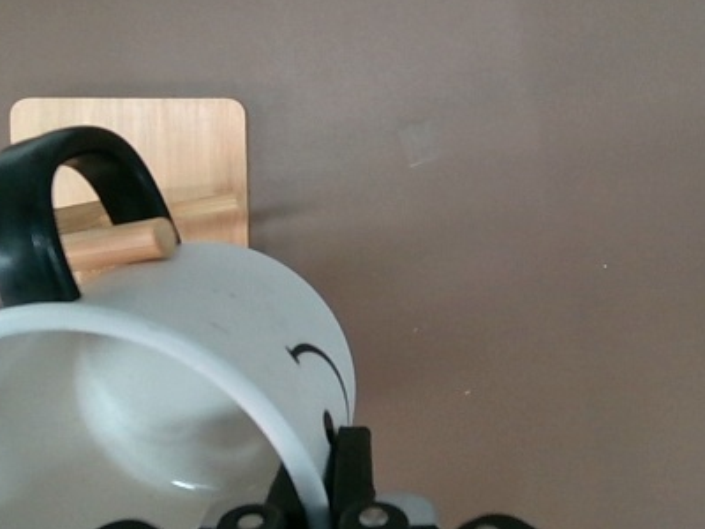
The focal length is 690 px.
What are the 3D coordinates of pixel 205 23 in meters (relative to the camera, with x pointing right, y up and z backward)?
(-0.105, 0.172, -0.478)

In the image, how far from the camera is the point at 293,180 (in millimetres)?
499

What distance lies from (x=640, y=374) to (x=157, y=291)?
19.15 inches

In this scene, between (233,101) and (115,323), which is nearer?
(115,323)

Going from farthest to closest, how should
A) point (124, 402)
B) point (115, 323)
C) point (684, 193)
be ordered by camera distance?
point (684, 193) → point (124, 402) → point (115, 323)

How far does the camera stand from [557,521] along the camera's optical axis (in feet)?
1.819

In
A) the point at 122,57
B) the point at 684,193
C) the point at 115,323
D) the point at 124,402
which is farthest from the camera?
the point at 684,193

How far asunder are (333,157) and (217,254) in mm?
327

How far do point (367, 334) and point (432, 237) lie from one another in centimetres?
8.8

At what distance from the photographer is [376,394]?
0.528m

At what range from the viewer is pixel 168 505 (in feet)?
0.675

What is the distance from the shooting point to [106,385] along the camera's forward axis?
200mm

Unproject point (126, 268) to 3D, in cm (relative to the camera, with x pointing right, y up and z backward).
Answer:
(-5.2, -0.1, -16.0)

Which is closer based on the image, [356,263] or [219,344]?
[219,344]

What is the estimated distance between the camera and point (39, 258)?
0.415ft

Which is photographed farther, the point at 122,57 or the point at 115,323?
the point at 122,57

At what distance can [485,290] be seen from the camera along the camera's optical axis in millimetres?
522

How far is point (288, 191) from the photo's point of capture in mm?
500

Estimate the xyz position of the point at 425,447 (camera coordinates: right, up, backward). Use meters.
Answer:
(0.057, -0.139, -0.537)

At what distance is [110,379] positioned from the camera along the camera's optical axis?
0.659 feet

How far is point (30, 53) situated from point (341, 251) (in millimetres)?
260

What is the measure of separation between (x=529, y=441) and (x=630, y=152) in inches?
9.38

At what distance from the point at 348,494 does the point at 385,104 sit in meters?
0.397
